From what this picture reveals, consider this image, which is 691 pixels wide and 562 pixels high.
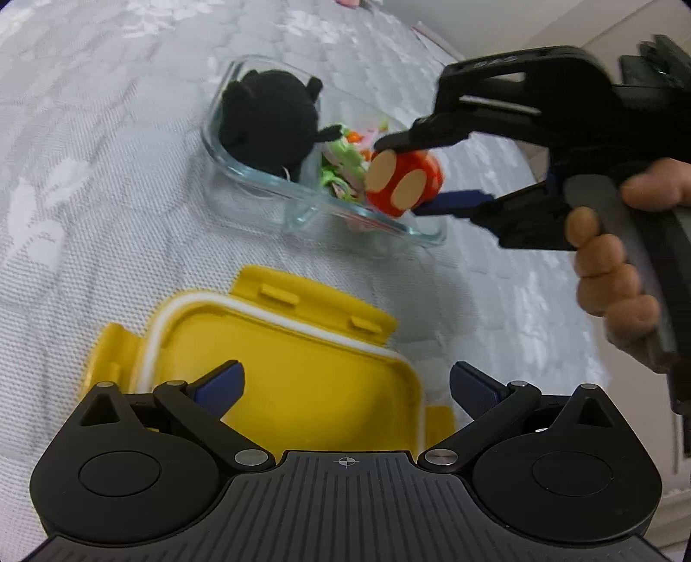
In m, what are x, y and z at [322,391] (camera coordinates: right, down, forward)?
(-0.014, 0.064, 0.186)

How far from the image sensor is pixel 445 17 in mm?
882

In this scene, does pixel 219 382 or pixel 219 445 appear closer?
pixel 219 445

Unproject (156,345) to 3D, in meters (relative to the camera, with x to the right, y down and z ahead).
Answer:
(-0.092, 0.029, 0.136)

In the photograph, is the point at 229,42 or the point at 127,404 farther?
the point at 229,42

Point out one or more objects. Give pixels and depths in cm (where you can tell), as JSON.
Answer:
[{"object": "black plush", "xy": [270, 126], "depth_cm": 18.3}, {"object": "yellow lid", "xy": [294, 372], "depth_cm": 18.1}, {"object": "divided glass container", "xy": [259, 182]}]

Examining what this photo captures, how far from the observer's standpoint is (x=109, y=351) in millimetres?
114

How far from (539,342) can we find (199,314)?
1.427 ft

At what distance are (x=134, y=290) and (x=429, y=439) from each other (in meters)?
0.21

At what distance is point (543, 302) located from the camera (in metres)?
0.46

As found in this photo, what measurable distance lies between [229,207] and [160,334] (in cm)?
10.0

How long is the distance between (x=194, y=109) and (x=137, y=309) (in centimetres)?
16.9

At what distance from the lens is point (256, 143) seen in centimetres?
18.2

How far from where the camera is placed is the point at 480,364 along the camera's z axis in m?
0.29

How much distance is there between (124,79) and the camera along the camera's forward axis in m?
0.18

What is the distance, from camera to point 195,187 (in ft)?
0.63

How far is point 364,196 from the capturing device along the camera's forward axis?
0.28 m
